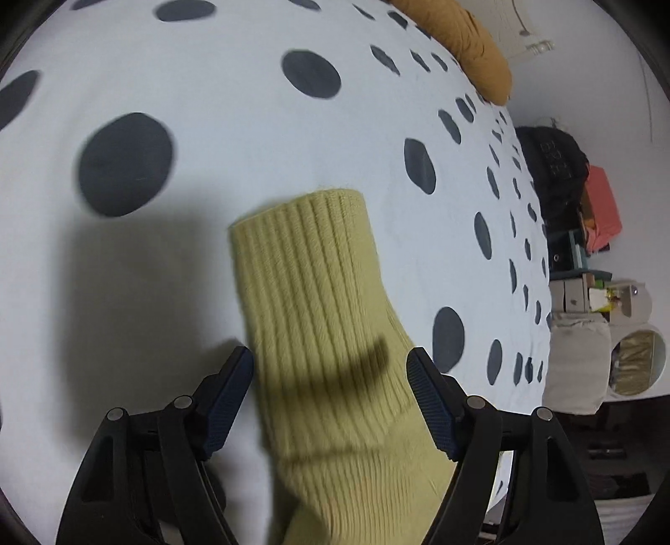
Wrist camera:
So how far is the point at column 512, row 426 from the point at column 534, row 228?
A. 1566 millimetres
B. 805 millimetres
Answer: B
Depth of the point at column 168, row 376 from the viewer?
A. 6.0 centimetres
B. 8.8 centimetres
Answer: B
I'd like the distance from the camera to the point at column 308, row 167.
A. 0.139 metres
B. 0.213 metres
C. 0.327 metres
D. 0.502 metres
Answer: A
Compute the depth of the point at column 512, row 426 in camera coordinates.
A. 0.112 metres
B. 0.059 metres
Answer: B
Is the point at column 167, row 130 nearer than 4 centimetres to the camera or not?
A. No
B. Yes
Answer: A
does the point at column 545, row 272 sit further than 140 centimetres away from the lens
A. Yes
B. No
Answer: B
